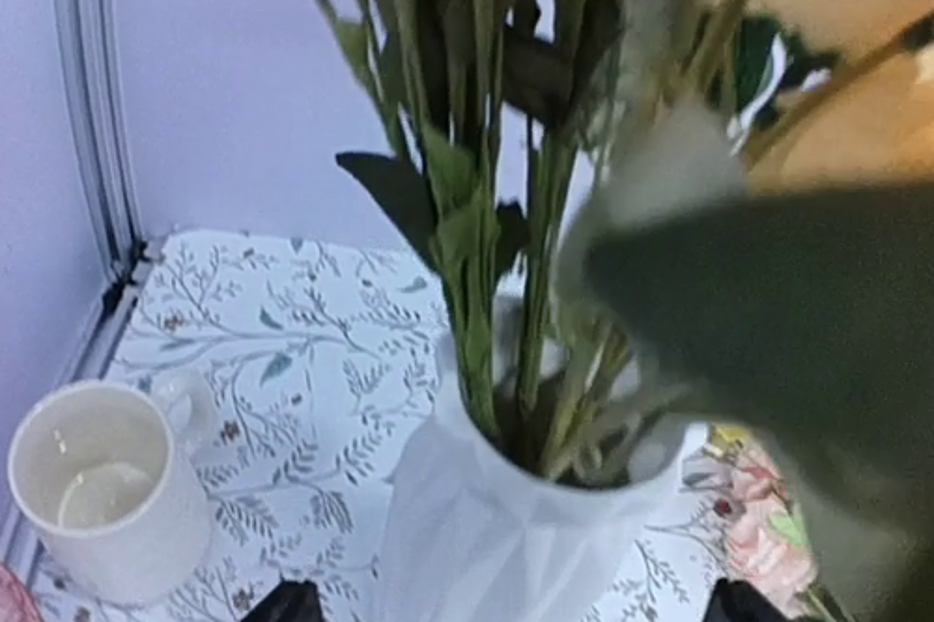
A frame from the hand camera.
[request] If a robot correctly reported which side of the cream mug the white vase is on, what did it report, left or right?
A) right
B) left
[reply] A
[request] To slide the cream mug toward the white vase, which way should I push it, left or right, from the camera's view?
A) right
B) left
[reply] A
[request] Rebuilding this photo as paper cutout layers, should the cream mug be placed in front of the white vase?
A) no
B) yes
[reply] A
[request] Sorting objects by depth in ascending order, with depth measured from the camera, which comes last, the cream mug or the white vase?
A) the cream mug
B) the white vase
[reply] A
